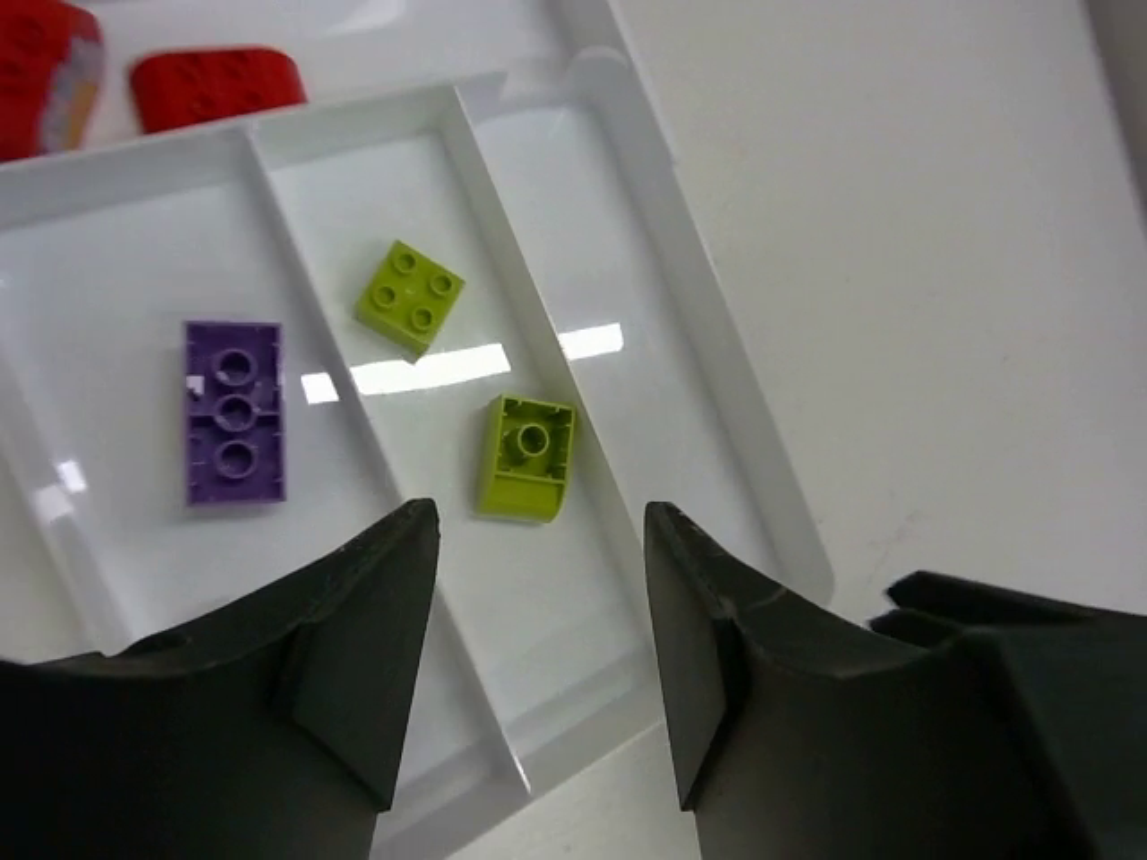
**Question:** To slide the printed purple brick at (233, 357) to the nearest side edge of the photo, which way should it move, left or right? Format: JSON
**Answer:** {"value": "left"}

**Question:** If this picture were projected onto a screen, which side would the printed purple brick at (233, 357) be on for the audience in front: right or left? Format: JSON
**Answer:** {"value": "left"}

